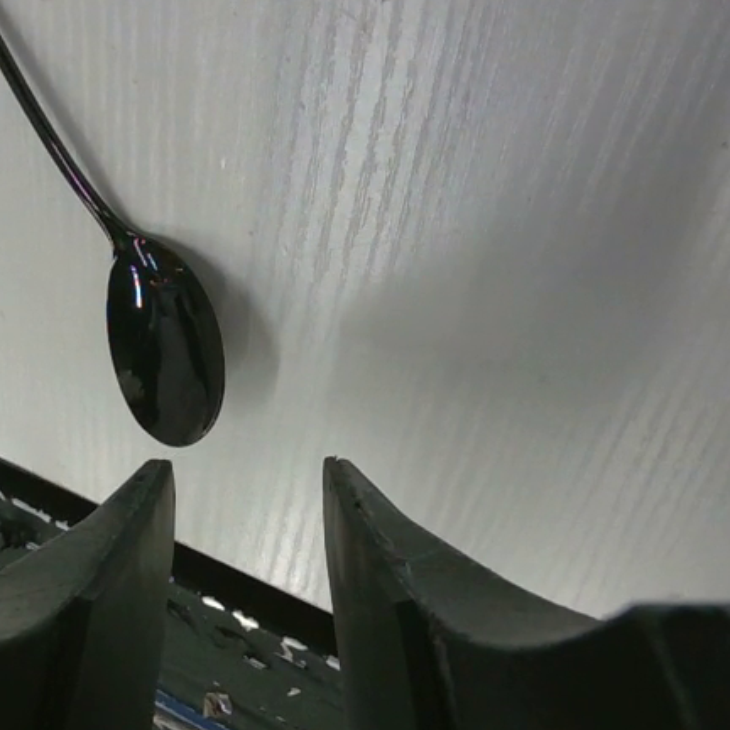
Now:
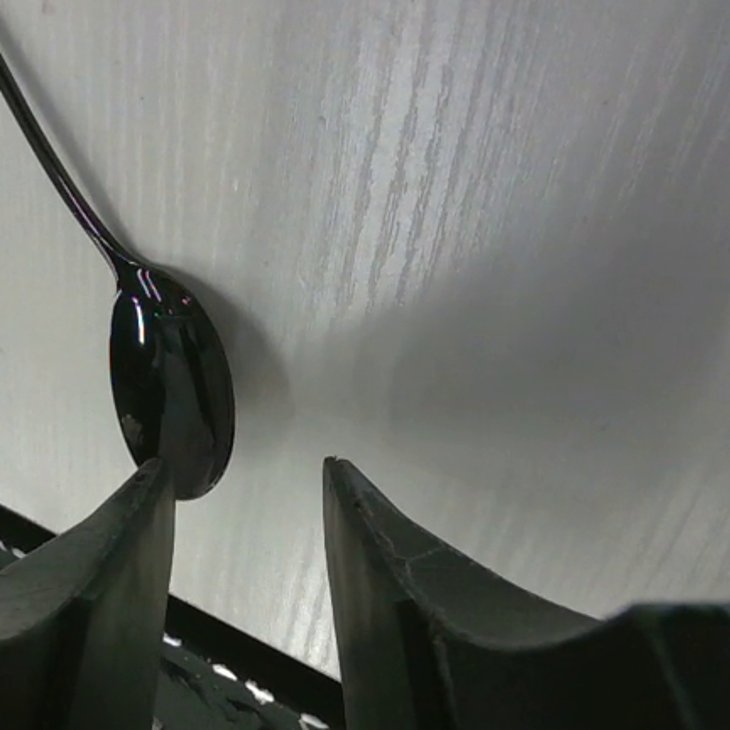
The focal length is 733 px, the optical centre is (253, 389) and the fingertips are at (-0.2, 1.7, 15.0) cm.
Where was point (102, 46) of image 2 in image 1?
[98, 33]
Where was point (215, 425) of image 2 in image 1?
[207, 382]
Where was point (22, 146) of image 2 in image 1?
[20, 123]
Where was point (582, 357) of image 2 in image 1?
[527, 318]
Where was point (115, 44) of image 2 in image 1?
[111, 31]
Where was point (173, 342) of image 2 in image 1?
[168, 307]
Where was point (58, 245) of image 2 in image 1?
[56, 214]
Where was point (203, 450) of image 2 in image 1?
[196, 401]
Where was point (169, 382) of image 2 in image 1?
[165, 343]
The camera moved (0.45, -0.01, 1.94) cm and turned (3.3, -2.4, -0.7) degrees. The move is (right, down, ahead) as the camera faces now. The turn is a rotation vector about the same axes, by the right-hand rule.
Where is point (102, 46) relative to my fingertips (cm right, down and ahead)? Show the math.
Match in image 1: (98, 33)
Lens distortion: small
With the camera's turn undone = (98, 33) rotated by (-3.3, 2.4, 0.7) degrees = (137, 85)
Parallax in y = 85 - 46 = 39 px
Pixels from centre = 85 - 389 = -304 px
Depth = (focal length * move down - pixels from centre * move ahead) / parallax = (733 * (-0.01) - (-304) * 1.94) / 39 = (-7.33 - (-589.76)) / 39 = 582.43 / 39 = 14.9 cm
Right of the camera = (x - centre x) * depth / focal length = (102 - 253) * 14.9 / 733 = -3.1 cm
Down from the camera = (y - centre y) * depth / focal length = (46 - 389) * 14.9 / 733 = -7.0 cm
Offset = (right, down, depth) - fingertips = (-3.1, -7.0, 14.9) - (-0.2, 1.7, 15.0) = (-2.9, -8.7, -0.1) cm
Between the fingers? no
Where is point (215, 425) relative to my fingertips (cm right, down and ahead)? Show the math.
Match in image 1: (207, 382)
Lens distortion: small
With the camera's turn undone = (207, 382) rotated by (-3.3, 2.4, 0.7) degrees = (238, 424)
Parallax in x = 238 - 215 = 23 px
Pixels from centre = 238 - 253 = -15 px
Depth = (focal length * move right - pixels from centre * move ahead) / parallax = (733 * 0.45 - (-15) * 1.94) / 23 = (329.85 - (-29.1)) / 23 = 358.95 / 23 = 15.6 cm
Right of the camera = (x - centre x) * depth / focal length = (215 - 253) * 15.6 / 733 = -0.8 cm
Down from the camera = (y - centre y) * depth / focal length = (425 - 389) * 15.6 / 733 = 0.8 cm
Offset = (right, down, depth) - fingertips = (-0.8, 0.8, 15.6) - (-0.2, 1.7, 15.0) = (-0.6, -0.9, 0.6) cm
Between the fingers? maybe
